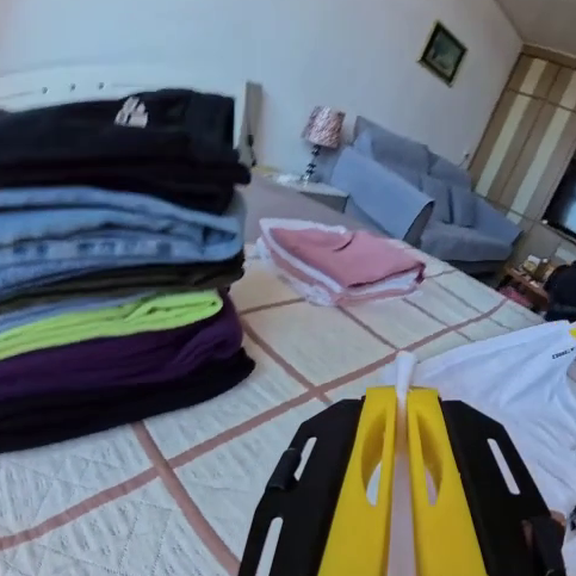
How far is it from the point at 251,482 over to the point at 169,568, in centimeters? Around 9.6 centimeters
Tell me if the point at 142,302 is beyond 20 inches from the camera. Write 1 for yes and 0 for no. 0
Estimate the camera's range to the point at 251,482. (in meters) Around 0.245 meters
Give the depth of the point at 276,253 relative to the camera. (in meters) Around 0.638 meters
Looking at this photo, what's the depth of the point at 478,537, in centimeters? Around 4.9 centimeters
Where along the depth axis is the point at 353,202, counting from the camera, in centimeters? Around 207.7 centimeters
